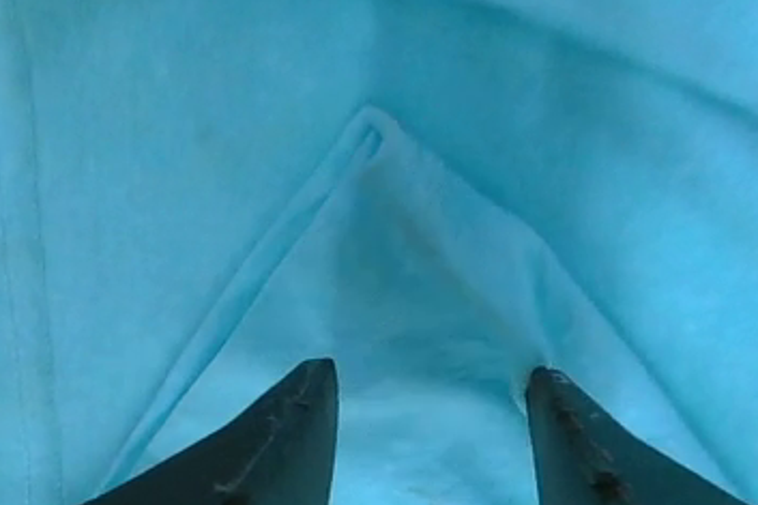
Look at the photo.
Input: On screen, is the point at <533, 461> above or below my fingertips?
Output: Below.
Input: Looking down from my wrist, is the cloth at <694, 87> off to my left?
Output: No.
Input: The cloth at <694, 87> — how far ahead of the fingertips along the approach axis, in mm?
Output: 44 mm.
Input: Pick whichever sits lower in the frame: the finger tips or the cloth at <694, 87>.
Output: The finger tips.
